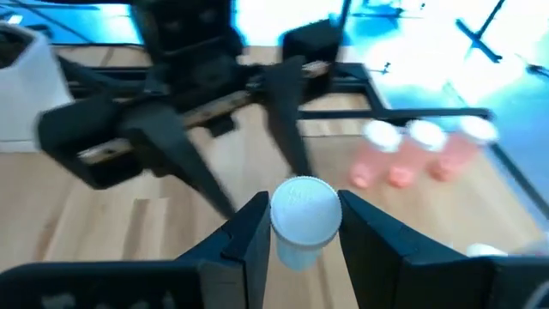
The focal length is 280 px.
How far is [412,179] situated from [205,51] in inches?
8.25

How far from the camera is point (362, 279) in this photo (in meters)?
0.079

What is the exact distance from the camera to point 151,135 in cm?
14.9

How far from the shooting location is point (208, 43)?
185 millimetres

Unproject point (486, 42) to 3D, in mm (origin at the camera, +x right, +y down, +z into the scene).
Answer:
(1928, -1047, 2575)

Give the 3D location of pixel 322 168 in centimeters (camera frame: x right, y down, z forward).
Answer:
(4.0, 1.3, 26.0)

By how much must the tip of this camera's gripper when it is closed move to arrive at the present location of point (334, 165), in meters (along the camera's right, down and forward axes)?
(0.040, -0.008, 0.154)

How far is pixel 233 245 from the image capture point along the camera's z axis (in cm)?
6.4

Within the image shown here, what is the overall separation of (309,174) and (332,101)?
0.420 m

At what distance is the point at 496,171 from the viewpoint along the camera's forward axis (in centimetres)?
27.4

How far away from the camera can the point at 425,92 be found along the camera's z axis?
2.042 metres

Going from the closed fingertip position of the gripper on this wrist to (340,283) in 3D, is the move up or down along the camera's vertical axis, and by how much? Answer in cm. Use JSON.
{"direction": "down", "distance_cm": 7.3}

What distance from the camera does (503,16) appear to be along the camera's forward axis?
291.7cm

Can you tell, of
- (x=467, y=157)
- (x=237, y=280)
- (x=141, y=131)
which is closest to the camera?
(x=237, y=280)

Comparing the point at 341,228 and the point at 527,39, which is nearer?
the point at 341,228

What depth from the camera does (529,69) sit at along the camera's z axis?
2376mm

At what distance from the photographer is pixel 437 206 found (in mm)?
244

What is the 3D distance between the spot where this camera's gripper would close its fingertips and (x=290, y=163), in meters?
0.063

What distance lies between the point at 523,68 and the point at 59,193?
3.224 metres

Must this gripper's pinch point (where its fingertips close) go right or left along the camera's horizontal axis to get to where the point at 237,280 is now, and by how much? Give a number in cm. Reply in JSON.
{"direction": "left", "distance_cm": 1.9}

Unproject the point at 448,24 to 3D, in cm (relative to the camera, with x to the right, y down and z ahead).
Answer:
(172.6, -133.8, 283.7)

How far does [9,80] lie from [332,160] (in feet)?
1.304

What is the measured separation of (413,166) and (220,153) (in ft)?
0.987

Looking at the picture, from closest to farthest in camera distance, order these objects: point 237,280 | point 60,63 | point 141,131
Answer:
1. point 237,280
2. point 141,131
3. point 60,63

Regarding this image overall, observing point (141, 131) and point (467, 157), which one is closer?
point (141, 131)

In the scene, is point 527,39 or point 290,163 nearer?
point 290,163

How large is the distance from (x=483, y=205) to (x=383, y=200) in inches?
3.68
